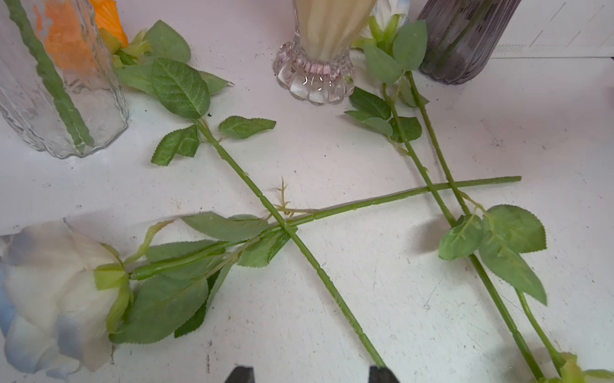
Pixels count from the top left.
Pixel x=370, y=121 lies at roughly 12.2 inches from the camera.
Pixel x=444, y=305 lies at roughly 9.2 inches from the camera.
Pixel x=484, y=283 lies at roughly 9.9 inches from the camera.
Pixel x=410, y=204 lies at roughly 11.0 inches from the camera.
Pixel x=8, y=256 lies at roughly 5.5 inches from the camera.
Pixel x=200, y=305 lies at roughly 7.4 inches from the camera.
